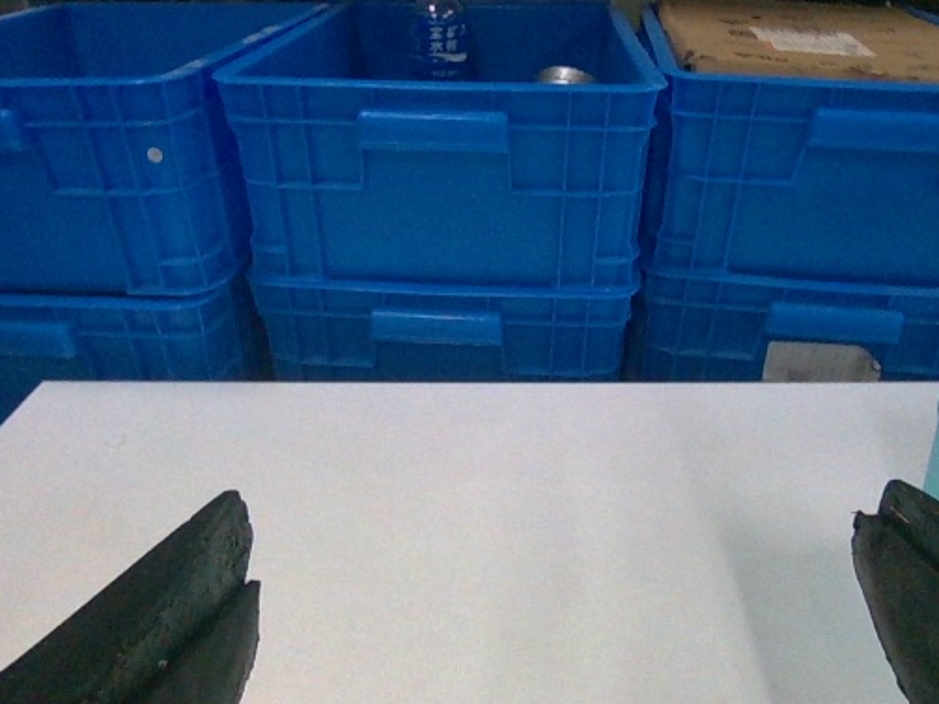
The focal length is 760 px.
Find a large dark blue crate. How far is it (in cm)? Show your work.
Location: (865, 182)
Edges: (825, 278), (862, 82)
Span in pixels = sqrt((862 - 825)^2 + (278 - 82)^2) = 199 px
Real span: about 15.5 cm
Distance = focal length * real span / span in pixels = 760 * 15.5 / 199 = 59.2 cm
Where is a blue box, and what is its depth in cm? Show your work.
Location: (495, 176)
Edges: (241, 143), (644, 147)
Span in pixels = sqrt((644 - 241)^2 + (147 - 143)^2) = 403 px
Real span: about 28.9 cm
Distance = focal length * real span / span in pixels = 760 * 28.9 / 403 = 54.5 cm
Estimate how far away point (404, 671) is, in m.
0.362
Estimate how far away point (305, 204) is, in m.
0.567
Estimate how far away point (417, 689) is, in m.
0.354
